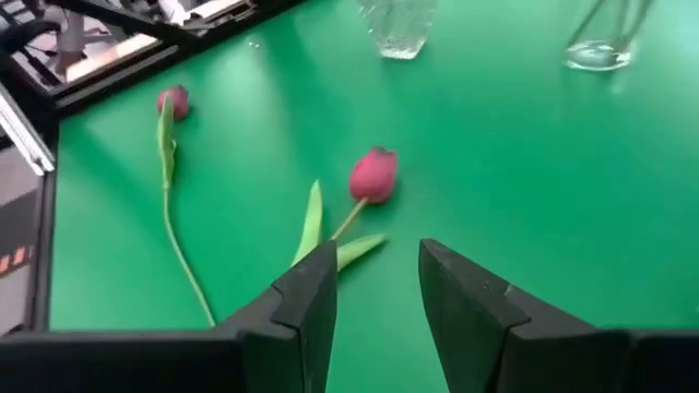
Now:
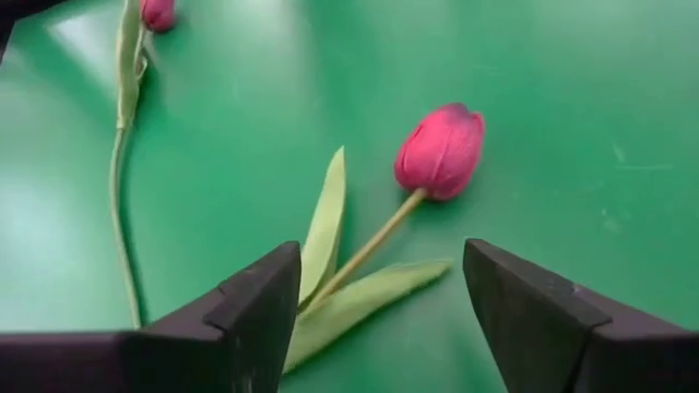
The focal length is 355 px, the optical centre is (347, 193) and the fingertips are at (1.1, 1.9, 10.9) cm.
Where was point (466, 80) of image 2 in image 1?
[389, 132]
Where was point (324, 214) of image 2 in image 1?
[311, 219]
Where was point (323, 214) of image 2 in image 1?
[310, 219]
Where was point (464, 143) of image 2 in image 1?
[386, 169]
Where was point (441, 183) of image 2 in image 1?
[375, 193]
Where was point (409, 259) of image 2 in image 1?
[363, 238]
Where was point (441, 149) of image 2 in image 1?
[373, 173]
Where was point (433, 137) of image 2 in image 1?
[367, 167]
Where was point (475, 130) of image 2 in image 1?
[391, 161]
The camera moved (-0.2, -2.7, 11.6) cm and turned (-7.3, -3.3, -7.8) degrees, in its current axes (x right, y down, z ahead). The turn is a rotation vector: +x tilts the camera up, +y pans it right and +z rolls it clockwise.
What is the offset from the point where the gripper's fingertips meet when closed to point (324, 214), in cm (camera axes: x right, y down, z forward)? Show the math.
In image 1: (311, 219)
Lens distortion: small
Without the rotation = (311, 219) rotated by (7.3, 3.3, 7.8) degrees = (331, 170)
Shift in y = 170 − 214 = -44 px
Pixels from centre = 170 − 193 = -23 px
Depth = (focal length × move down − pixels from centre × move ahead) / shift = (355 × (-2.7) − (-23) × 11.6) / (-44) = (-958.5 − (-266.8)) / (-44) = -691.7 / (-44) = 15.7 cm
Right of the camera = (x − centre x) × depth / focal length = (324 − 347) × 15.7 / 355 = -1.0 cm
Down from the camera = (y − centre y) × depth / focal length = (214 − 193) × 15.7 / 355 = 0.9 cm
Offset = (right, down, depth) − fingertips = (-1.0, 0.9, 15.7) − (1.1, 1.9, 10.9) = (-2.1, -1.0, 4.8) cm
Between the fingers? no
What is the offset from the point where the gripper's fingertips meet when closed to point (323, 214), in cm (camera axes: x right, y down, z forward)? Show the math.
In image 1: (310, 219)
Lens distortion: small
Without the rotation = (310, 219) rotated by (7.3, 3.3, 7.8) degrees = (330, 170)
Shift in y = 170 − 214 = -44 px
Pixels from centre = 170 − 193 = -23 px
Depth = (focal length × move down − pixels from centre × move ahead) / shift = (355 × (-2.7) − (-23) × 11.6) / (-44) = (-958.5 − (-266.8)) / (-44) = -691.7 / (-44) = 15.7 cm
Right of the camera = (x − centre x) × depth / focal length = (323 − 347) × 15.7 / 355 = -1.1 cm
Down from the camera = (y − centre y) × depth / focal length = (214 − 193) × 15.7 / 355 = 0.9 cm
Offset = (right, down, depth) − fingertips = (-1.1, 0.9, 15.7) − (1.1, 1.9, 10.9) = (-2.2, -1.0, 4.8) cm
Between the fingers? no
